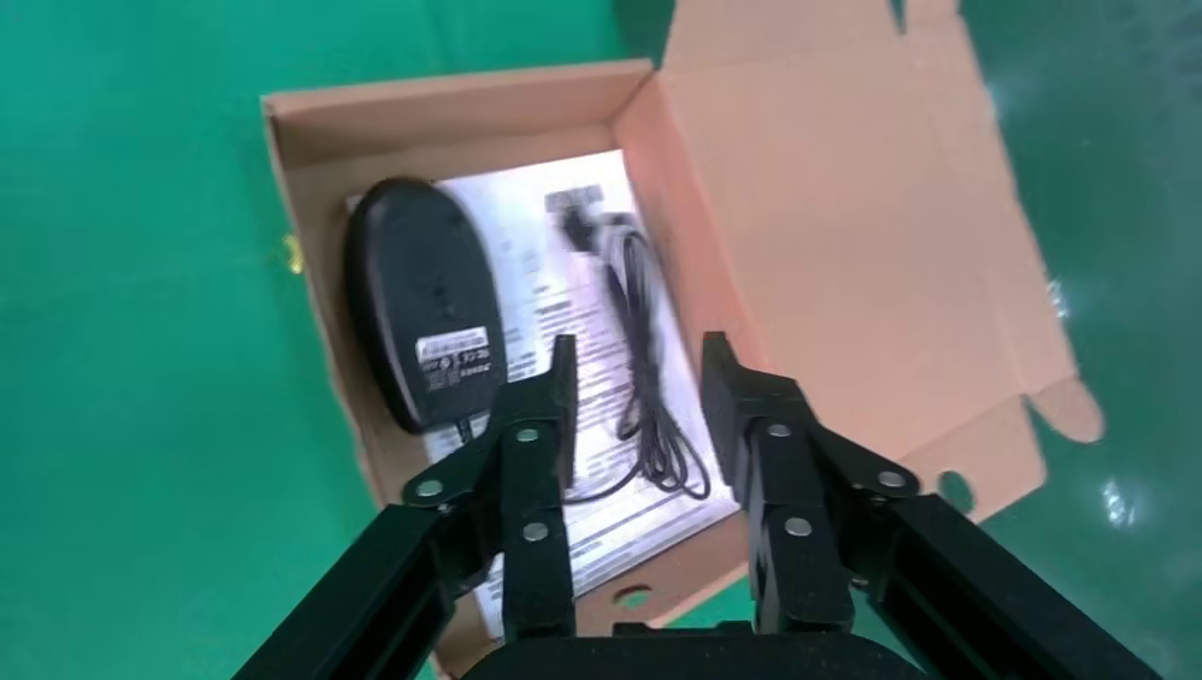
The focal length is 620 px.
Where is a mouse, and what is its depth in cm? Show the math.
Location: (423, 298)
Edges: (355, 329), (494, 286)
Size in the image = √((494 − 355)² + (329 − 286)²) = 145 px
Real size ≈ 6.3 cm
Distance = focal length × real size ÷ size in the image = 620 × 6.3 ÷ 145 = 26.9 cm
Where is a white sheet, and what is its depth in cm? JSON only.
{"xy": [567, 284], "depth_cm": 30.9}
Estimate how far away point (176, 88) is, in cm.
25.0
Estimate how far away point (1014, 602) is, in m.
0.085
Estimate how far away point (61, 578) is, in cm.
21.1
